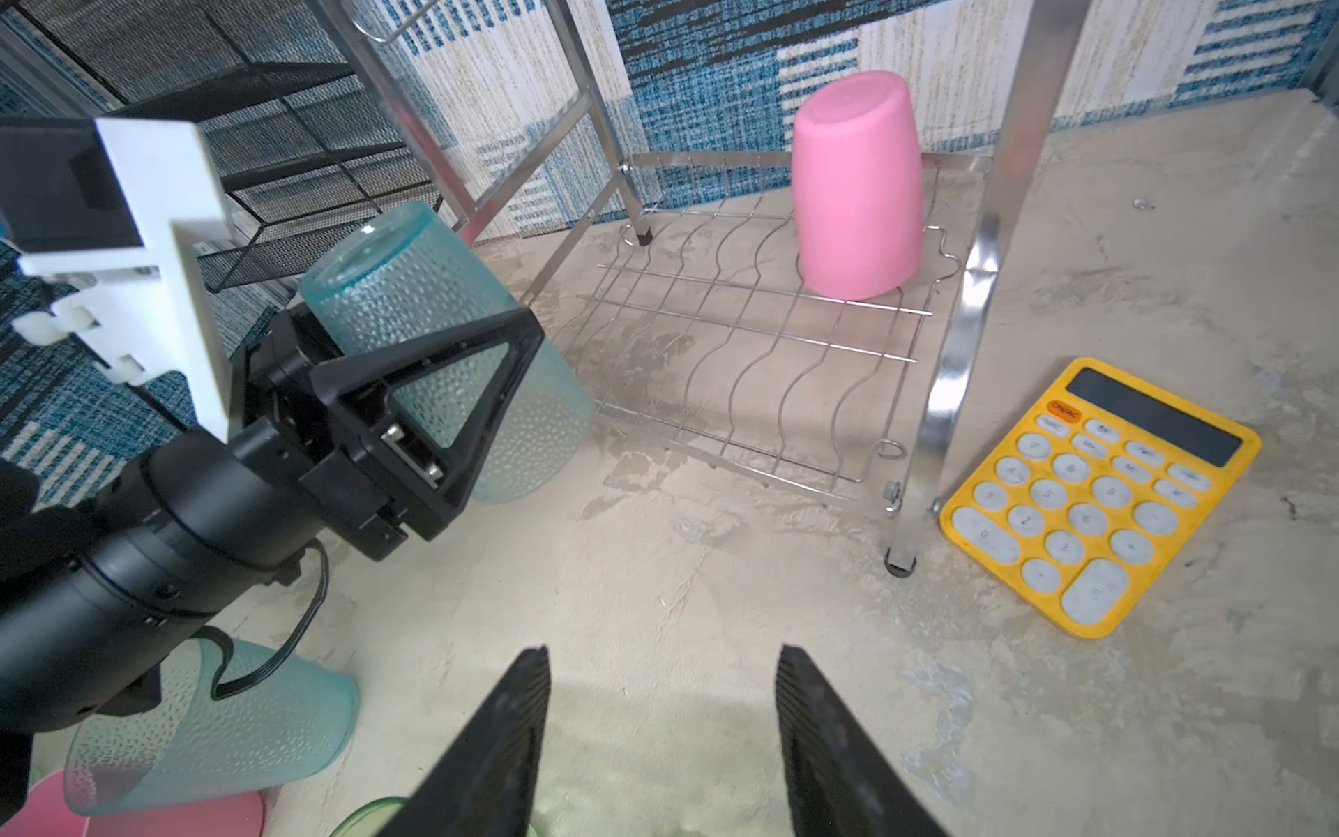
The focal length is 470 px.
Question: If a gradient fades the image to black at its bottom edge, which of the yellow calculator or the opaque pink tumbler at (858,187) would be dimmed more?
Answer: The yellow calculator

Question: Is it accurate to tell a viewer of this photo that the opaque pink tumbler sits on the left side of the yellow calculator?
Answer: Yes

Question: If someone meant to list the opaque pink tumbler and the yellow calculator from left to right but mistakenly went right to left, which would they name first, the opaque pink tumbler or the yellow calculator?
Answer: The yellow calculator

